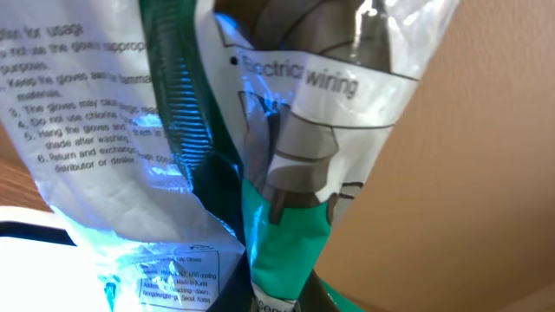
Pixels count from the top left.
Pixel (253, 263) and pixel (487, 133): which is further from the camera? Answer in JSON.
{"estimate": "pixel (487, 133)"}
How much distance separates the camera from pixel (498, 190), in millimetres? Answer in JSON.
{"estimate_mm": 353}
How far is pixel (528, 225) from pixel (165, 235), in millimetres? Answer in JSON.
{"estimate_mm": 528}
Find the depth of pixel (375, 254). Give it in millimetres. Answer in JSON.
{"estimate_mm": 400}
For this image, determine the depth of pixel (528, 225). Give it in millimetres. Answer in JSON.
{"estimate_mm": 415}
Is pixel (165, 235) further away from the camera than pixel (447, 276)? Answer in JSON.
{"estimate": false}
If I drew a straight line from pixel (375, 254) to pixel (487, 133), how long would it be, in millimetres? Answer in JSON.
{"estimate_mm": 212}
